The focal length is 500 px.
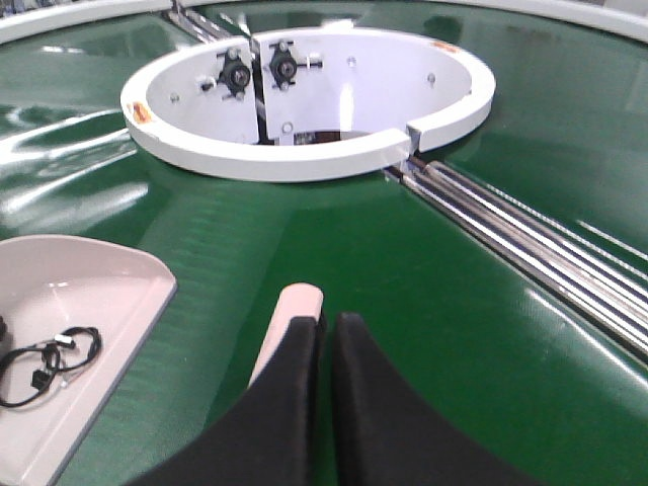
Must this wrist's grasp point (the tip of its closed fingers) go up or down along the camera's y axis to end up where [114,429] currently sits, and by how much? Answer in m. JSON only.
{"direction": "down", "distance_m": 0.124}

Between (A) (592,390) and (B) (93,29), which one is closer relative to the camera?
(A) (592,390)

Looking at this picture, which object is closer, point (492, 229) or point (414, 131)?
point (492, 229)

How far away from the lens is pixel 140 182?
673 mm

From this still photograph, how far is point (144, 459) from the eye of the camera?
0.362 meters

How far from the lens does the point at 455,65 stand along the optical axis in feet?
3.138

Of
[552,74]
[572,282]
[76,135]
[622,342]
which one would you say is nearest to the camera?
[622,342]

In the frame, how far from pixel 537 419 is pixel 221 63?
0.889 m

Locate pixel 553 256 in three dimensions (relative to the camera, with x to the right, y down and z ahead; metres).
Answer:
(0.247, 0.034, 0.544)

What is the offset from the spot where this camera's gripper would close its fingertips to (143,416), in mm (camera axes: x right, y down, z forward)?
(-139, 118, 270)

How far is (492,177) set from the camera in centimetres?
68.4

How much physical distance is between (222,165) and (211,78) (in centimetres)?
43.4

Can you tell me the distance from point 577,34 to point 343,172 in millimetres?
892

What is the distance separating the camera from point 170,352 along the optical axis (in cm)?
44.3

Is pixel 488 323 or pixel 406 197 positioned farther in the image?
pixel 406 197

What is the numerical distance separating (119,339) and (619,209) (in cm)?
57.9

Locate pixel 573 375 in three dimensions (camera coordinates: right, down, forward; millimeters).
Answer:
(206, 124, 419)

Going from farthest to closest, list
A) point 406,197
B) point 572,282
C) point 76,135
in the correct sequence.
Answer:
1. point 76,135
2. point 406,197
3. point 572,282

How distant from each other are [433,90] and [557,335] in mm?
689

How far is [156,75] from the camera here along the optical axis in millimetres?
896

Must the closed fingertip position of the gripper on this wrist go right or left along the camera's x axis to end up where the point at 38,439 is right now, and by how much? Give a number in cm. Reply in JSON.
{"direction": "left", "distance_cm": 21.1}

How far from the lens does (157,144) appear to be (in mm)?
700

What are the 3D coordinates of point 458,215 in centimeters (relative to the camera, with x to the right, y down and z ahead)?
(16.3, -1.2, 61.0)

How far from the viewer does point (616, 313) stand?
0.476m

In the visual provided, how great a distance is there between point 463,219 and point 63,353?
0.442 m

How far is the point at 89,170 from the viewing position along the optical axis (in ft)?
2.306

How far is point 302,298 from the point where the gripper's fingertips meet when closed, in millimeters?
297
